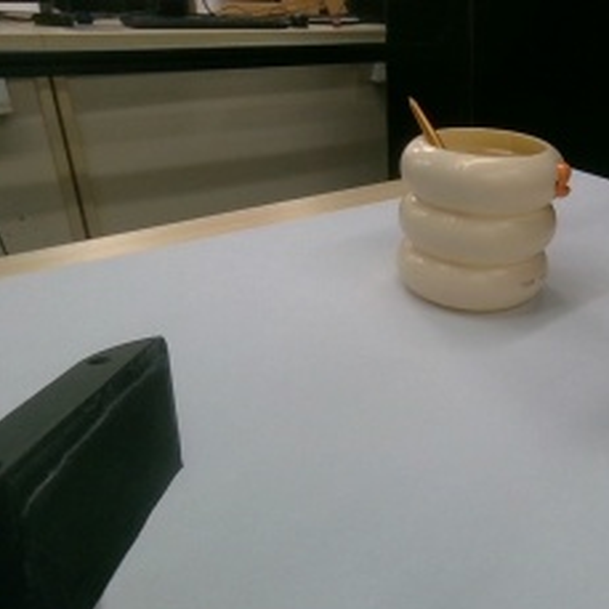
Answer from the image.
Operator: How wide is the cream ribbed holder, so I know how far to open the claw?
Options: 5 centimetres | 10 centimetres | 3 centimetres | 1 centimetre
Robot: 10 centimetres
